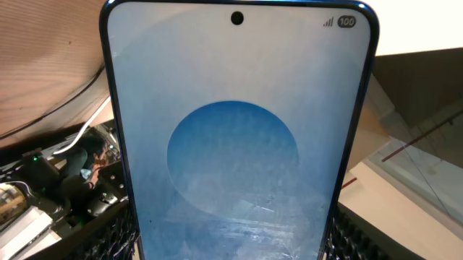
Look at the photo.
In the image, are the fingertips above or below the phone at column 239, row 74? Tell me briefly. The fingertips appear below the phone at column 239, row 74 in the image.
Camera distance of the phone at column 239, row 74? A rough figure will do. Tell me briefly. Somewhere near 7 cm.
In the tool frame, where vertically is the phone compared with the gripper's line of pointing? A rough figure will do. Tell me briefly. 6 cm up relative to the gripper axis.
